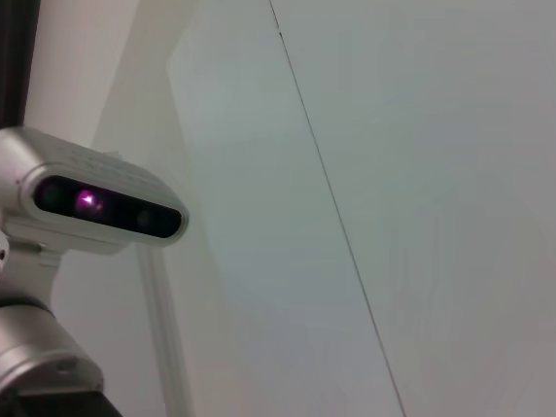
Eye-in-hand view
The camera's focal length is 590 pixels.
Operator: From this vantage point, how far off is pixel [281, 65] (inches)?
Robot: Its depth is about 31.2 inches.
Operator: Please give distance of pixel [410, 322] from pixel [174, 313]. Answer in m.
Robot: approx 0.766 metres
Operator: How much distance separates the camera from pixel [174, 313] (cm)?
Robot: It's 128.1 centimetres away.
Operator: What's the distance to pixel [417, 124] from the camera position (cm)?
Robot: 57.9 centimetres from the camera.
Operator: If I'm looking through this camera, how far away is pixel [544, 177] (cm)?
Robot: Around 46.5 centimetres.
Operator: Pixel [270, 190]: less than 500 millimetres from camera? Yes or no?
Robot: no
